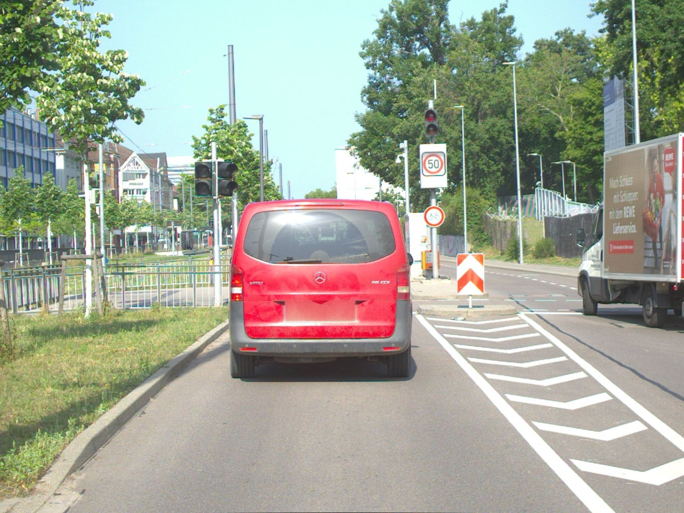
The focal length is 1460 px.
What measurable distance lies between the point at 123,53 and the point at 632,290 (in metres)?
9.96

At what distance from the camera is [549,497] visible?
8.45m

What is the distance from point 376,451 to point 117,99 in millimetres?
16201

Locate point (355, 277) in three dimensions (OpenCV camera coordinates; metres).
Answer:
(0.13, 0.20, 14.15)

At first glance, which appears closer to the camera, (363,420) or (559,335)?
(363,420)

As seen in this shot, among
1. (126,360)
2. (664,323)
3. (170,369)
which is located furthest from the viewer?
(664,323)

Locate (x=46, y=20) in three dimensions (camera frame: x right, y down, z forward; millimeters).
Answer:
(-3377, -2678, 16718)

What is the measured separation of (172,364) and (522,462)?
6649 millimetres

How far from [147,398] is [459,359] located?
19.2 ft

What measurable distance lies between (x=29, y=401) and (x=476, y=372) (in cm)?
521

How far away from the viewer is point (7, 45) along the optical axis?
55.7 ft

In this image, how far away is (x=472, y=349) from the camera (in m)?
19.1

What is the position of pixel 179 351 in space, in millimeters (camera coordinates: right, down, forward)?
(-1929, 1117, 17383)

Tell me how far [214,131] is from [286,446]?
36.4 m

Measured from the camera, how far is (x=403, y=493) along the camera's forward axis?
8.56 metres

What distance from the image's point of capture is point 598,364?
16.5 metres

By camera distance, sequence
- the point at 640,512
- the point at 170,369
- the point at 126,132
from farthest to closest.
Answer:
1. the point at 126,132
2. the point at 170,369
3. the point at 640,512

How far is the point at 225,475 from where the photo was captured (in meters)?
9.27

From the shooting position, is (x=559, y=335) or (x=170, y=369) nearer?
(x=170, y=369)

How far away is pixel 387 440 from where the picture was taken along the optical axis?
425 inches

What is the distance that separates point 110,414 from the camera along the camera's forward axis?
1141cm

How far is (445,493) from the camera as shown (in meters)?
8.61

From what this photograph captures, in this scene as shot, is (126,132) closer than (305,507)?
No
